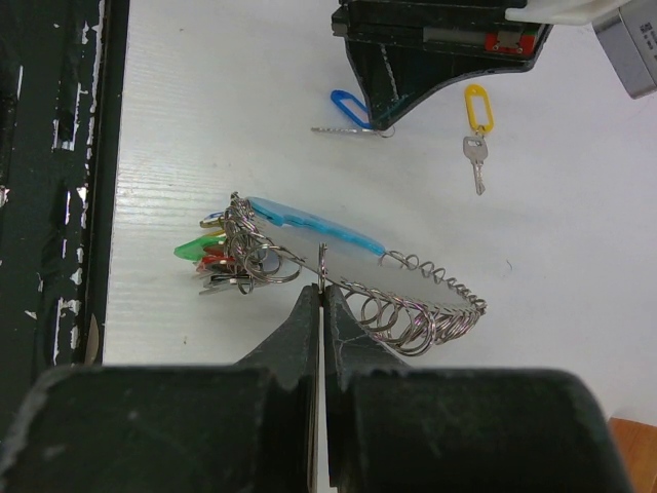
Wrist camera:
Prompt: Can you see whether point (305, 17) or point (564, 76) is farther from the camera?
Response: point (564, 76)

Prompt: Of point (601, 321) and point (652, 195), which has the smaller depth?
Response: point (601, 321)

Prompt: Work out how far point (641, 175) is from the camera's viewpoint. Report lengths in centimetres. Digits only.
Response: 43.2

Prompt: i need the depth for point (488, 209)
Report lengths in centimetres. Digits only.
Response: 34.5

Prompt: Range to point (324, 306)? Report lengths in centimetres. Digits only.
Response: 12.2

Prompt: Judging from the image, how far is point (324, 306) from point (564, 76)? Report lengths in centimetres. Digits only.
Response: 42.9

